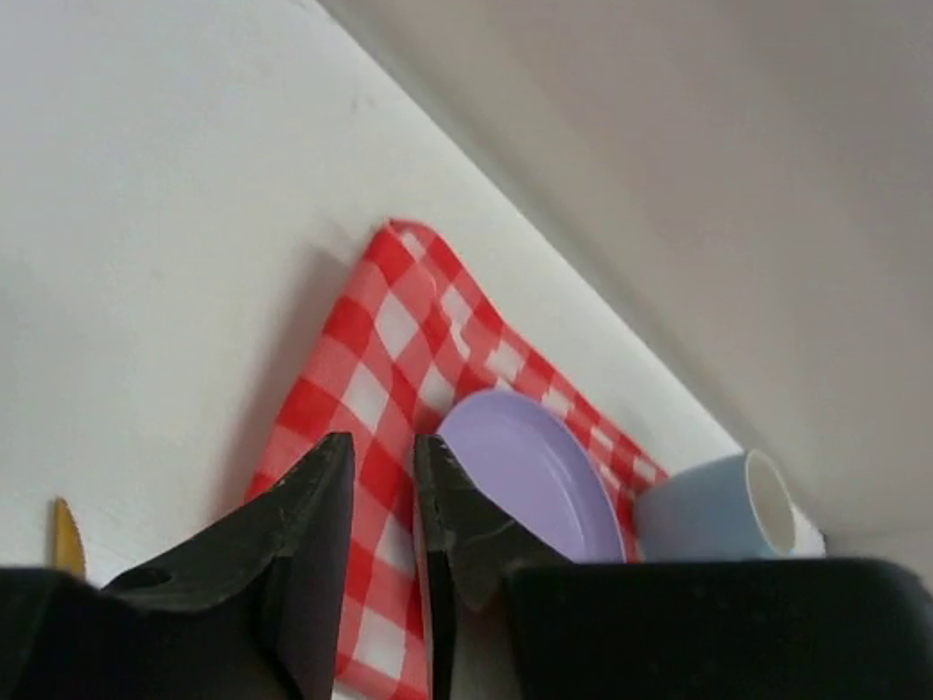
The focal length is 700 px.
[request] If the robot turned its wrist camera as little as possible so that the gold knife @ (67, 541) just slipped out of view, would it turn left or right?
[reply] right
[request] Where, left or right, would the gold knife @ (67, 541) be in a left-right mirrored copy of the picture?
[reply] right
